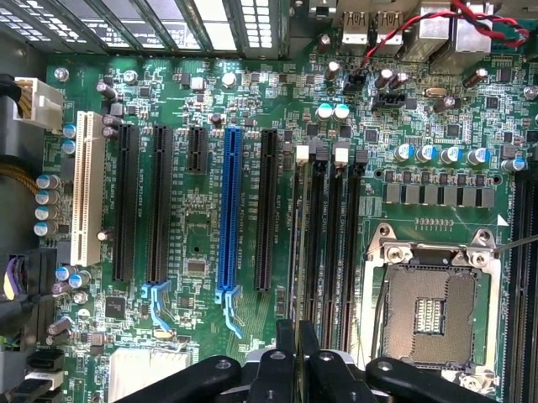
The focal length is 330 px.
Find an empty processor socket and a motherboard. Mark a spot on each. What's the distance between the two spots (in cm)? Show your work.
Empty processor socket: pixel (434, 315), depth: about 18.7 cm
Motherboard: pixel (197, 226), depth: about 19.5 cm
Difference in the image plane: about 14.5 cm
Depth difference = 19.5 - 18.7 = 0.8 cm
Straight-line distance = sqrt(difference in the image plane^2 + depth difference^2) = sqrt(14.5^2 + 0.8^2) = 14.5 cm
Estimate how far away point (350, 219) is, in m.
0.19
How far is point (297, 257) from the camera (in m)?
0.19
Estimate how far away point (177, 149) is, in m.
0.19
